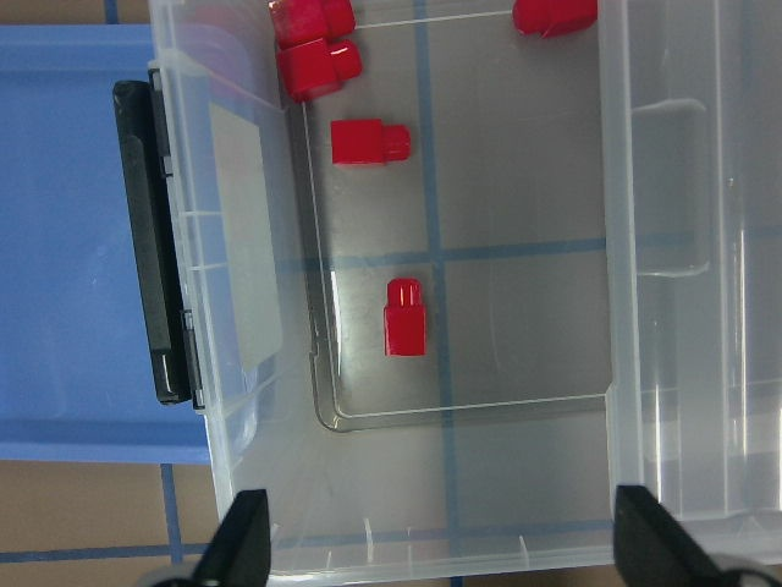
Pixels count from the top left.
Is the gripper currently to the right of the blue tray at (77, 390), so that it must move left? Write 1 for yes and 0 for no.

1

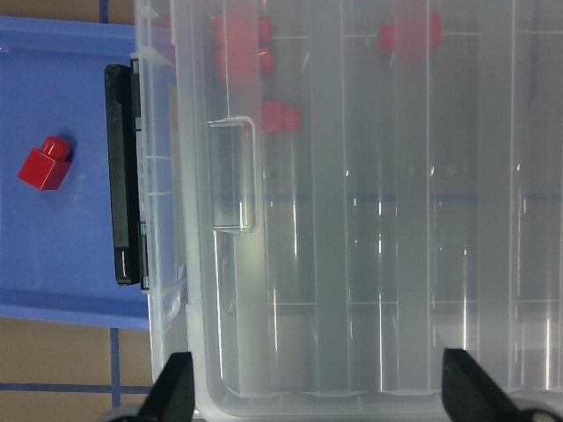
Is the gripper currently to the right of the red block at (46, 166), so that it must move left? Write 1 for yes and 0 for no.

1

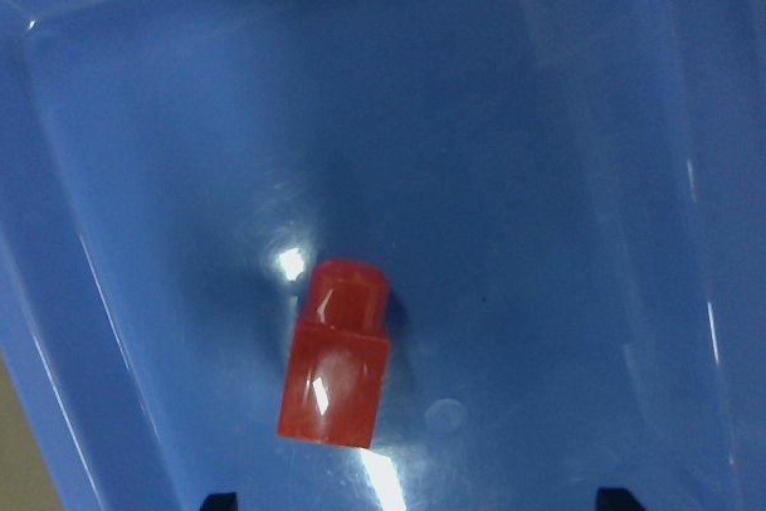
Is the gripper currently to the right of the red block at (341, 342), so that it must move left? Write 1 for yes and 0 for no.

1

